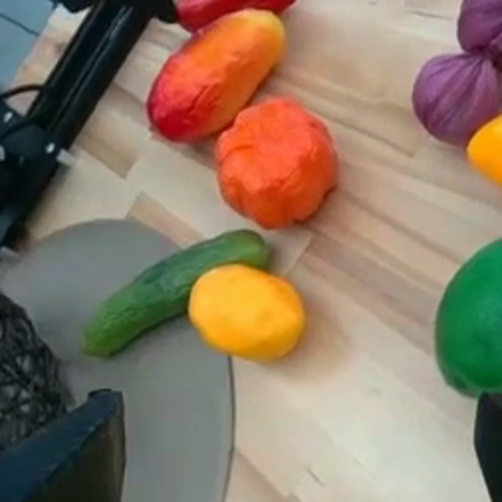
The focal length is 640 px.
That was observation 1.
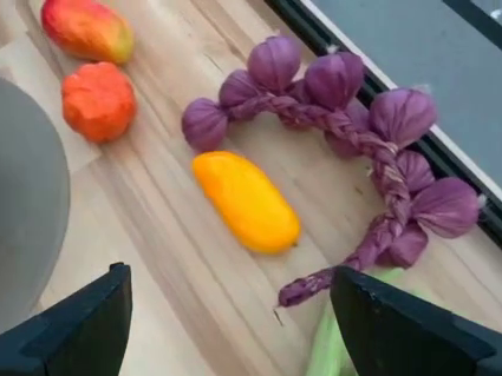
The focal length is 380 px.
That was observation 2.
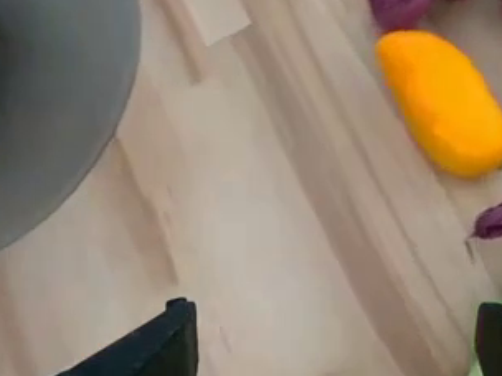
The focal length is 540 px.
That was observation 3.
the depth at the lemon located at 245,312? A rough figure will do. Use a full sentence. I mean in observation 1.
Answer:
Measured from the camera, the lemon located at 245,312 is 362 mm away.
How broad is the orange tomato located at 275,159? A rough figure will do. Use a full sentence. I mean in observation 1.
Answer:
The real width of the orange tomato located at 275,159 is roughly 73 mm.
